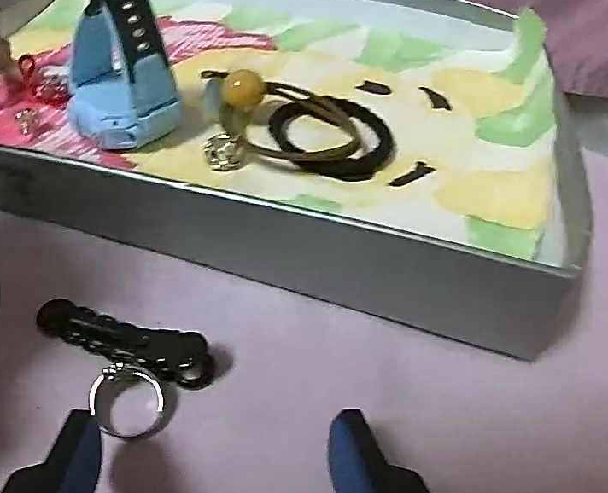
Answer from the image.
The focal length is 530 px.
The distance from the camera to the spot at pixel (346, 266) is 144 mm.
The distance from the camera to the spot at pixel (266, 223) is 141 mm.
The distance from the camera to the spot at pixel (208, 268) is 168 mm.
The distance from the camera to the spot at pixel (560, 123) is 203 mm.
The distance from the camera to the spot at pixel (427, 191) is 198 mm.
